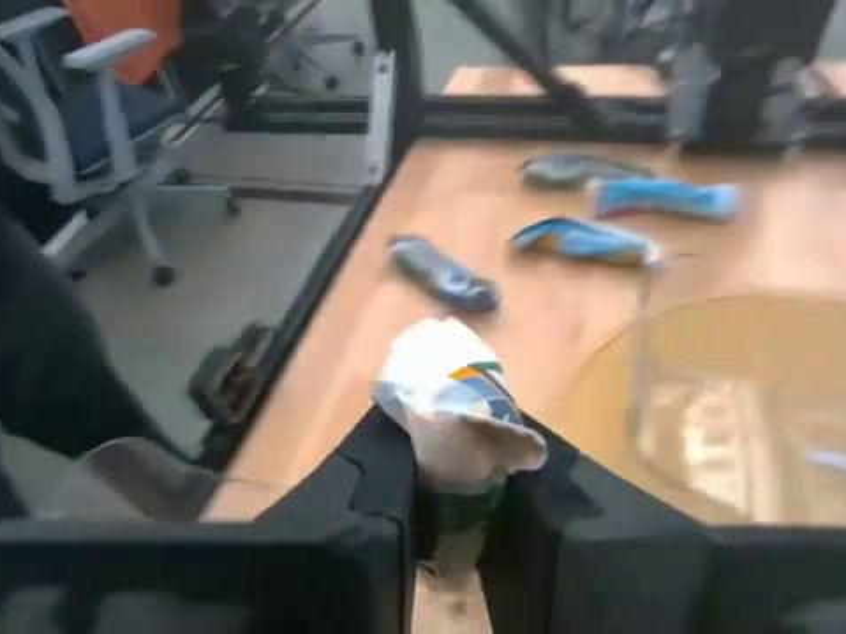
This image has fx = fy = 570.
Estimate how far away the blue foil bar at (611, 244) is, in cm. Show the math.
Actual size ≈ 12.1 cm
Edge pixels: (522, 230), (662, 252)
Size in the image = √((662 - 522)² + (252 - 230)²) = 142 px
Distance from the camera = focal length · actual size / size in the image = 570 · 12.1 / 142 = 48.6 cm
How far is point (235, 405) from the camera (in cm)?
44.3
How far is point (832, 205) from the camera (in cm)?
50.8
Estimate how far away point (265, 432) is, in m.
0.453
